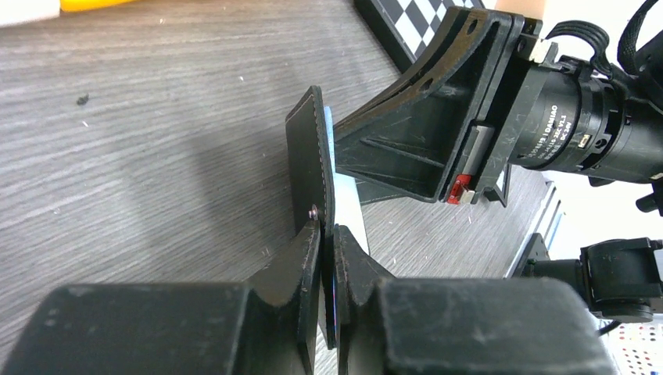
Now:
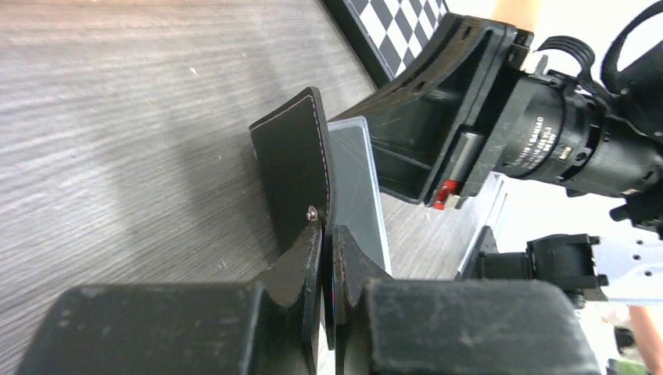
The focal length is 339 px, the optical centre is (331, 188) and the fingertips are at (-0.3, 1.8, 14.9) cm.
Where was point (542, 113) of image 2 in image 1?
[556, 102]
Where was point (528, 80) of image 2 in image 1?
[538, 69]
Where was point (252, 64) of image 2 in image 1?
[292, 71]
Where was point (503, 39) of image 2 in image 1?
[510, 30]
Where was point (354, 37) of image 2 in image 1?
[390, 45]
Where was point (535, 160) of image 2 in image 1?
[552, 150]
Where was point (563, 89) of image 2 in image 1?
[577, 75]
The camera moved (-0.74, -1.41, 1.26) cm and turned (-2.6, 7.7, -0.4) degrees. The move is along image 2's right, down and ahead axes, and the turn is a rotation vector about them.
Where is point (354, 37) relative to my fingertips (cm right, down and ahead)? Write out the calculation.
In image 1: (390, 45)
Lens distortion: small
Corrected for the turn = (390, 45) rotated by (2.6, -7.7, 0.4) degrees = (346, 29)
Disparity in x = 346 - 354 = -8 px, too small to triangulate
Estimated depth ≈ 32.9 cm
Right of the camera = (x - centre x) * depth / focal length = (354 - 331) * 32.9 / 339 = 2.2 cm
Down from the camera = (y - centre y) * depth / focal length = (37 - 188) * 32.9 / 339 = -14.7 cm
Offset = (right, down, depth) - fingertips = (2.2, -14.7, 32.9) - (-0.3, 1.8, 14.9) = (2.5, -16.5, 18.0) cm
Between the fingers? no
